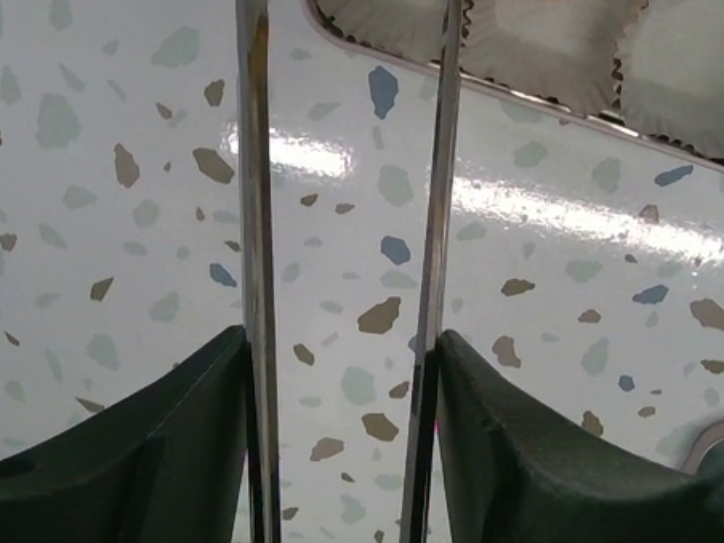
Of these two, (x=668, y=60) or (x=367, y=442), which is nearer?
(x=668, y=60)

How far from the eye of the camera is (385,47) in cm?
23.3

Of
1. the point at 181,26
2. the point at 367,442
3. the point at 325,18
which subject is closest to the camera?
the point at 325,18

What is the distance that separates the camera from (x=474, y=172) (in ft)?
0.89

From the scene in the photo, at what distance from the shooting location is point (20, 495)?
0.188ft

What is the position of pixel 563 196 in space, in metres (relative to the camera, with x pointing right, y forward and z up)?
(0.089, 0.272, 0.033)

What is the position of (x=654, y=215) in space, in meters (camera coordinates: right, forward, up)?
(0.129, 0.271, 0.025)

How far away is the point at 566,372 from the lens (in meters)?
0.31

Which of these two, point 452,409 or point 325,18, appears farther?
point 325,18

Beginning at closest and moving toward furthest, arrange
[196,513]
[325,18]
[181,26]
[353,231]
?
1. [196,513]
2. [325,18]
3. [181,26]
4. [353,231]

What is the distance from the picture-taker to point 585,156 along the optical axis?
264 mm

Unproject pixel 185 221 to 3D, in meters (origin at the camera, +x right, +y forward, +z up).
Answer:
(-0.084, 0.299, 0.024)

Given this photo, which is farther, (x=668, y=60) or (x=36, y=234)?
(x=36, y=234)

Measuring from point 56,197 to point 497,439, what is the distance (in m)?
0.28

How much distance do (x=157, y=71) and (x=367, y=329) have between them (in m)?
0.15

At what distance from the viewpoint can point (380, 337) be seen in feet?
1.03

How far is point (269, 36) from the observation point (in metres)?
0.26

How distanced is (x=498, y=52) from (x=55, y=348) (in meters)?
0.27

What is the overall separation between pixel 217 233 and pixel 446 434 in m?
0.20

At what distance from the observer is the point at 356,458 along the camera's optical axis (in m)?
0.35

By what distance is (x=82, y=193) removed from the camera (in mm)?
300

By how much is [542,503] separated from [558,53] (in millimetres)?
220

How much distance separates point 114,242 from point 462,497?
0.826ft
